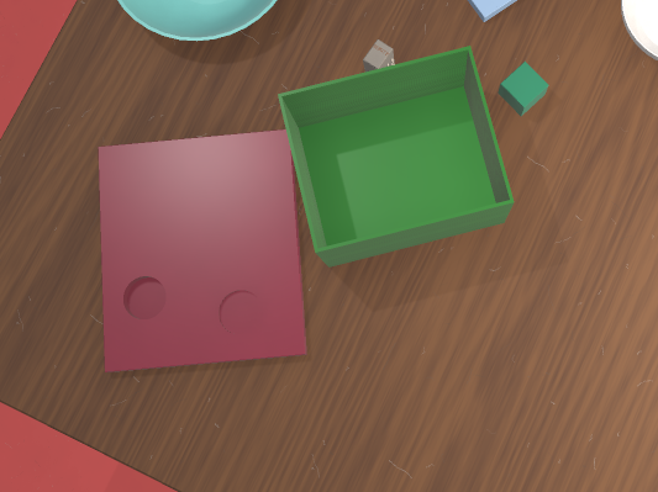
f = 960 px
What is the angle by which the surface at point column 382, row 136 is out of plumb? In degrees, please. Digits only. 90
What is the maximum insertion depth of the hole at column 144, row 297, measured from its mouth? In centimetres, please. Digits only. 1.1
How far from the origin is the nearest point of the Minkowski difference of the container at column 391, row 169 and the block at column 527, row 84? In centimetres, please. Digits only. 2.6
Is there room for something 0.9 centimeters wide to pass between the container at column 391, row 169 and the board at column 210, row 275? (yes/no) no
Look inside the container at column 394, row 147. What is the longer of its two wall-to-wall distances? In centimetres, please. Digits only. 15.6
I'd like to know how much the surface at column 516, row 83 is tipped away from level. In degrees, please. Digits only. 0
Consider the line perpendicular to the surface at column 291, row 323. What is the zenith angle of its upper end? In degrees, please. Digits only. 0
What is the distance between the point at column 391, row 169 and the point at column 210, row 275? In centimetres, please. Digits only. 18.6
